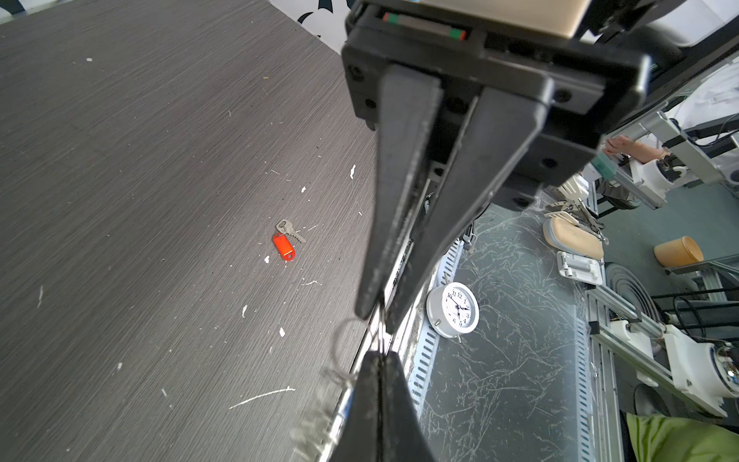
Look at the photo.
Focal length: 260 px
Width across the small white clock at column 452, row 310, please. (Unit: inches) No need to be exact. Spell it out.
four inches

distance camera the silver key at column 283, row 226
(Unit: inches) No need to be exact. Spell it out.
seventeen inches

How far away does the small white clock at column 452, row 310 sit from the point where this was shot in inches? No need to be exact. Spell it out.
eighteen inches

